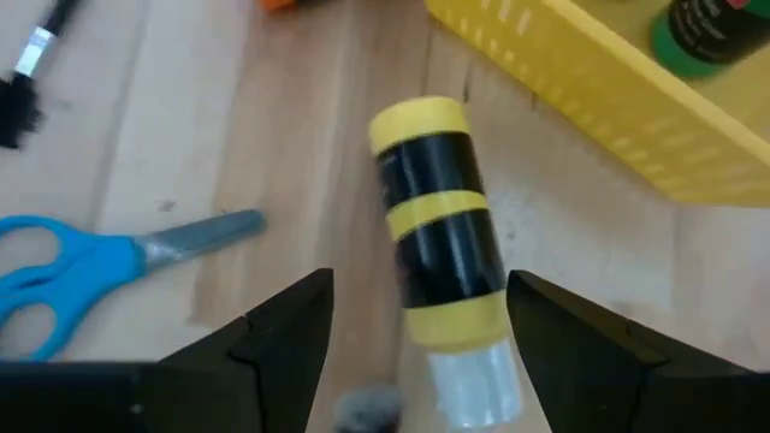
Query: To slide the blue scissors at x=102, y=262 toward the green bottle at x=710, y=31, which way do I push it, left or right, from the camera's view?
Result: right
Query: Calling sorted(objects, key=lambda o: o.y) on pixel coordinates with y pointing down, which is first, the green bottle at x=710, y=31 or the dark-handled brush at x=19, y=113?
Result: the green bottle
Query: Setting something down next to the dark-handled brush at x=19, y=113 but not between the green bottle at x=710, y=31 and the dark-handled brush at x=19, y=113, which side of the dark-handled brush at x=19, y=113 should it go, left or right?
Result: left
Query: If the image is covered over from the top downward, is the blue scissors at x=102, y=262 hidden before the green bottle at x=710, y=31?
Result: no
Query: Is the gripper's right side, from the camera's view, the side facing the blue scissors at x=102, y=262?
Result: no
